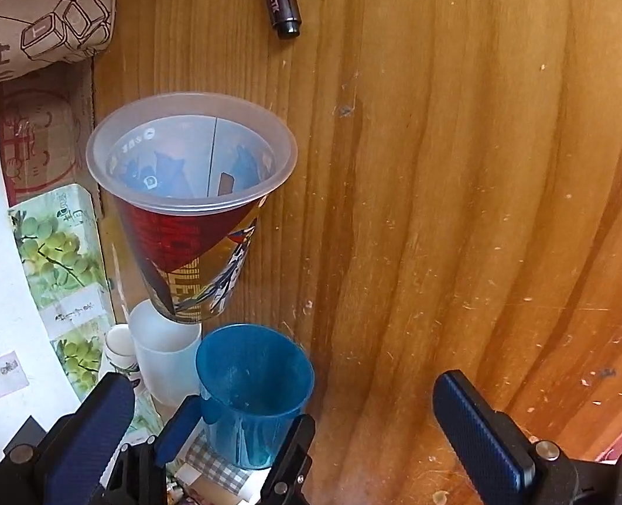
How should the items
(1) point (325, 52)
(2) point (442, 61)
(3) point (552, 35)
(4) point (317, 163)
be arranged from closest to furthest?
(3) point (552, 35) → (2) point (442, 61) → (1) point (325, 52) → (4) point (317, 163)

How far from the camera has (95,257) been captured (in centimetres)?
43.3

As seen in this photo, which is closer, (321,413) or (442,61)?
(442,61)

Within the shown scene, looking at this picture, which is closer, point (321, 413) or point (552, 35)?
point (552, 35)

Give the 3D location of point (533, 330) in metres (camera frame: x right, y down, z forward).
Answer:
(0.090, 0.030, 0.122)

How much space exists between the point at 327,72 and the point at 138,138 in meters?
0.10

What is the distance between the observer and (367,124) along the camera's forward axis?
141 millimetres

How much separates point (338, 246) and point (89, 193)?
0.34 metres

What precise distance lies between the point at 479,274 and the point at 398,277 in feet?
0.12

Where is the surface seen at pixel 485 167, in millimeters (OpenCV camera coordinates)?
(63, -31, 118)

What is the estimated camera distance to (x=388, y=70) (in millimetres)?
127

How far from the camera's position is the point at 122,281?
38.9 cm

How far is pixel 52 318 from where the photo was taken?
413 millimetres

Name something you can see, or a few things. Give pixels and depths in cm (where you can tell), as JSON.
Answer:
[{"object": "cup", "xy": [253, 395]}, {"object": "wooden table", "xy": [484, 208], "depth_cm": 12.3}]

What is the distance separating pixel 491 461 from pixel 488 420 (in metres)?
0.01

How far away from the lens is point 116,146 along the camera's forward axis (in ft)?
0.46

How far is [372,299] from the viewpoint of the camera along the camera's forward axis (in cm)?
17.0

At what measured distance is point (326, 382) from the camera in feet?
0.69
